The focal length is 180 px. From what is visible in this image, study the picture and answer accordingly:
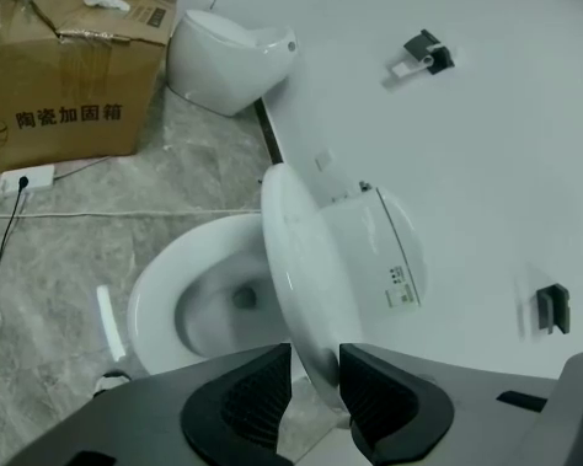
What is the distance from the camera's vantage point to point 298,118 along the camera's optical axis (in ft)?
3.554

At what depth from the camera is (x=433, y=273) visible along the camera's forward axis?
0.603 metres

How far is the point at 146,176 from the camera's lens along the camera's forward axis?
0.659 meters

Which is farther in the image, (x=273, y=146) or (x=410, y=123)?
(x=273, y=146)

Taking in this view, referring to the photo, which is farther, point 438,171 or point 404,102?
point 404,102

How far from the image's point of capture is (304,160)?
41.63 inches

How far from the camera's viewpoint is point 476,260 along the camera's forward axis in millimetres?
488

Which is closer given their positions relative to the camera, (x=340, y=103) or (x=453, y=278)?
(x=453, y=278)

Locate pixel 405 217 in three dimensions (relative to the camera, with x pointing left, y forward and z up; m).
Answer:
(-0.307, 0.454, 0.050)

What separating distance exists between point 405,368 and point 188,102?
1383 mm

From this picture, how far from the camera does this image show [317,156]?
3.251 ft

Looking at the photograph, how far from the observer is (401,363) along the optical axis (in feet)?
0.189

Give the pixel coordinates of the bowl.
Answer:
(202,298)

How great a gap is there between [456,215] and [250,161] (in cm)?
108.3

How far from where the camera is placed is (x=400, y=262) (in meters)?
0.455

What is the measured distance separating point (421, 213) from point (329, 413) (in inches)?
42.16

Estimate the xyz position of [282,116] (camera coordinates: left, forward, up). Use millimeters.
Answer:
(75, 1179, 792)

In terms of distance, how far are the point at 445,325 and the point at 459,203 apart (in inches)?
19.52
